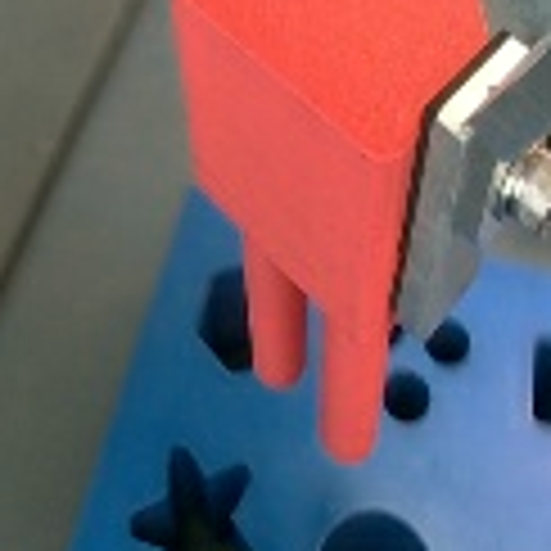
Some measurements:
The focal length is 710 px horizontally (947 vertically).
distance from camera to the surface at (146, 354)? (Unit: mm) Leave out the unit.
282
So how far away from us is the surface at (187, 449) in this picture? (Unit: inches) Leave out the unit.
10.4
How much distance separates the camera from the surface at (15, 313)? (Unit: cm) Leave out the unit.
35.3
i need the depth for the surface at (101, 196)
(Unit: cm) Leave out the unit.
38.8
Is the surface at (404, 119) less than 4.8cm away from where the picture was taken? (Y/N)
N
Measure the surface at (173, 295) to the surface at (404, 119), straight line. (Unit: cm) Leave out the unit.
19.3
